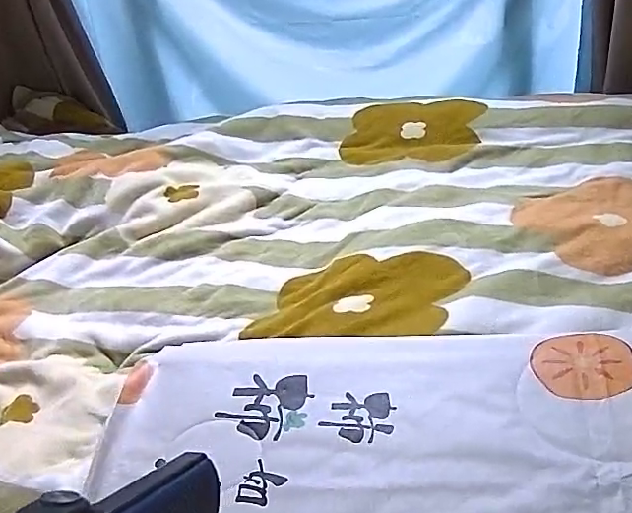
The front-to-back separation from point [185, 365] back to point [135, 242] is fifty-nine centimetres.
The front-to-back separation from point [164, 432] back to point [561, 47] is one hundred seventeen centimetres.
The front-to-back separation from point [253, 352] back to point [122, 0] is one hundred fifteen centimetres.
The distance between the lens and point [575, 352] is fifty-three centimetres.
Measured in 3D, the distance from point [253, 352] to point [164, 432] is ten centimetres.
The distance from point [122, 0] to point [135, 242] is eighty-six centimetres.
